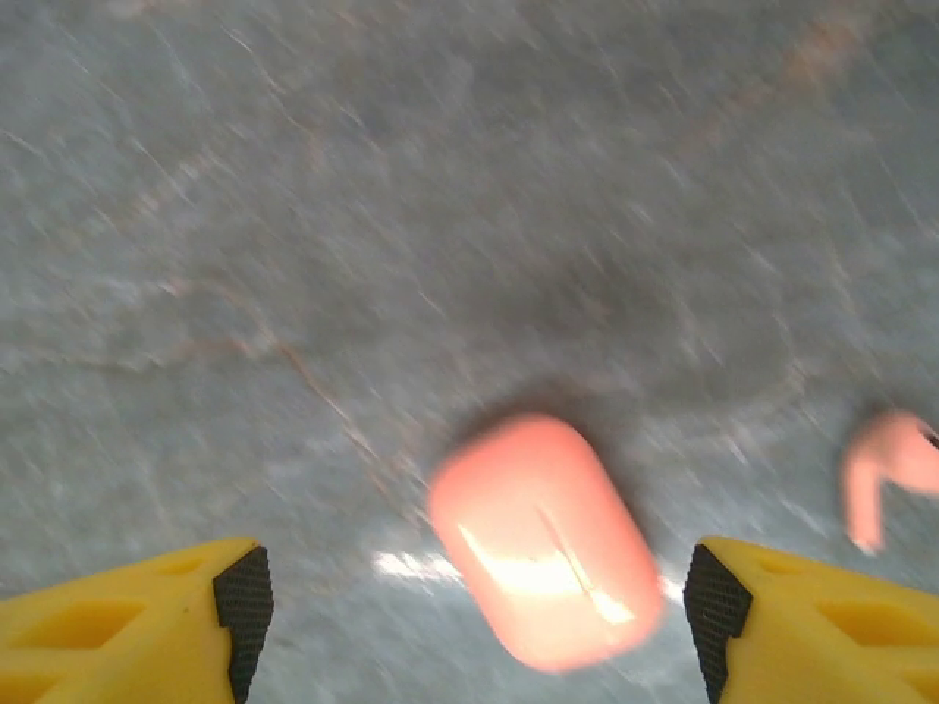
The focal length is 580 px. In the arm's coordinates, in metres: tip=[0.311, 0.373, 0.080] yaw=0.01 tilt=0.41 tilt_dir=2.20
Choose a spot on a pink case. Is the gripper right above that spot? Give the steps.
Pink case: pixel (543, 544)
Where the gripper would land: (522, 475)
Offset right in the image ~ 0.006 m
Offset up in the image ~ -0.016 m
Image right, in the arm's axes = (cos(yaw), sin(yaw)) = (cos(0.01), sin(0.01)) = (1.000, 0.010)
Image up, in the arm's axes = (-sin(yaw), cos(yaw)) = (-0.010, 1.000)
Move = offset right * image right + offset up * image up = 0.006 * (1.000, 0.010) + (-0.016) * (-0.010, 1.000) = (0.006, -0.016) m
Goal = tip + move = (0.311, 0.373) + (0.006, -0.016) = (0.317, 0.357) m
Length of the move = sqrt(0.006**2 + (-0.016)**2) = 0.017 m
Lined up (within 0.02 m)? 0.017 < 0.02, so yes
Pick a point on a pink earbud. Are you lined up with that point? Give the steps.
Pink earbud: pixel (883, 473)
Where the gripper would land: (522, 475)
Offset right in the image ~ 0.080 m
Offset up in the image ~ 0.003 m
Image right, in the arm's axes = (cos(yaw), sin(yaw)) = (cos(0.01), sin(0.01)) = (1.000, 0.010)
Image up, in the arm's axes = (-sin(yaw), cos(yaw)) = (-0.010, 1.000)
Move = offset right * image right + offset up * image up = 0.080 * (1.000, 0.010) + 0.003 * (-0.010, 1.000) = (0.080, 0.004) m
Goal = tip + move = (0.311, 0.373) + (0.080, 0.004) = (0.391, 0.377) m
Length of the move = sqrt(0.080**2 + 0.004**2) = 0.080 m
Lined up (within 0.02 m)? 0.080 >= 0.02, so no
